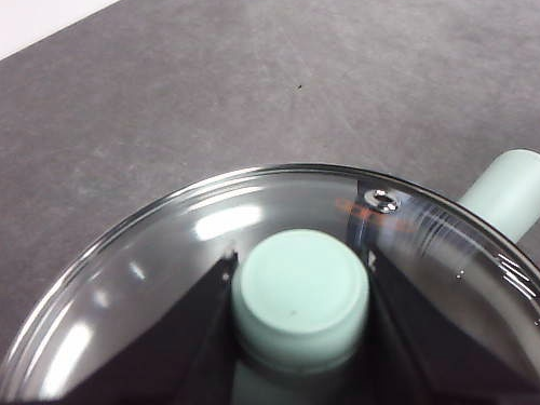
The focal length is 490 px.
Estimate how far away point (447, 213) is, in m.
0.172
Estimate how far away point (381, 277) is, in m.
0.101
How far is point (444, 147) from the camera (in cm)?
41.9
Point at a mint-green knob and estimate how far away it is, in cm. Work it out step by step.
Location: (300, 286)
Edge pixels: (300, 229), (300, 372)
Apparent size = 372 - 229 = 143 px
Actual size ~ 3.1 cm
Depth = focal length * actual size / apparent size = 490 * 3.1 / 143 = 10.6 cm
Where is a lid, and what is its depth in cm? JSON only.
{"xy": [145, 264], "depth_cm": 16.2}
